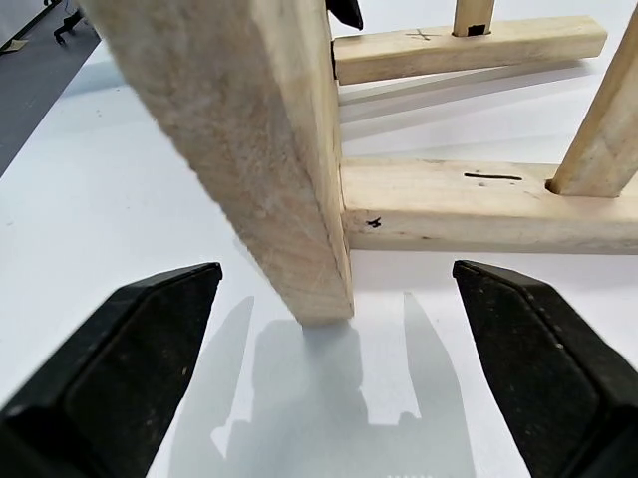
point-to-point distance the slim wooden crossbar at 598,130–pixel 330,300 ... 11.5 cm
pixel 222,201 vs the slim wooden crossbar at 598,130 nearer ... pixel 222,201
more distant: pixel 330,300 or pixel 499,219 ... pixel 499,219
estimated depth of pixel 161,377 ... 6.9 cm
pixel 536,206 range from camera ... 12.9 cm
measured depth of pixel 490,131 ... 20.1 cm
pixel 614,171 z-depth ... 12.0 cm
